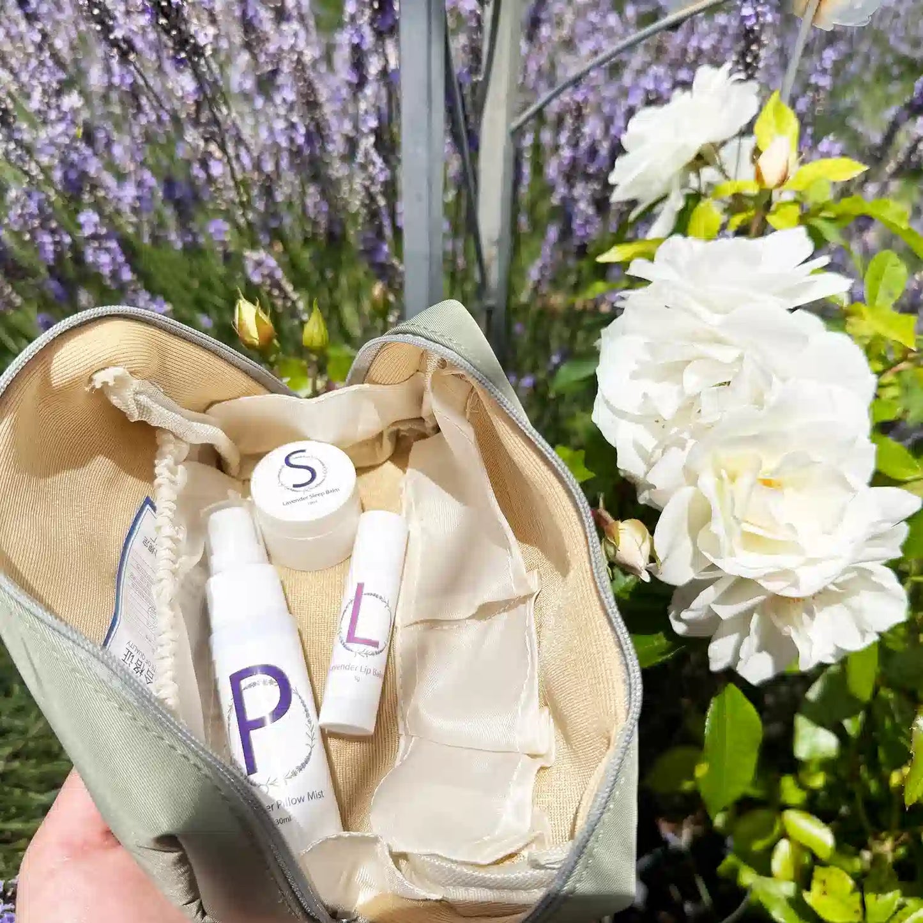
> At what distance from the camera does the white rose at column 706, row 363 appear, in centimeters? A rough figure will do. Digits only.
27
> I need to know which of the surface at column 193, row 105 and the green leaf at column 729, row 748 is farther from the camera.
surface at column 193, row 105
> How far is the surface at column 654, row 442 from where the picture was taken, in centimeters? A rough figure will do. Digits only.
28
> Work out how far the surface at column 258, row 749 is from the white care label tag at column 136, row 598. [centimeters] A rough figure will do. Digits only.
7
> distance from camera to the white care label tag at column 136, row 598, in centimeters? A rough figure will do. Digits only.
34
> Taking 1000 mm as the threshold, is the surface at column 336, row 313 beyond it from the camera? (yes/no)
no
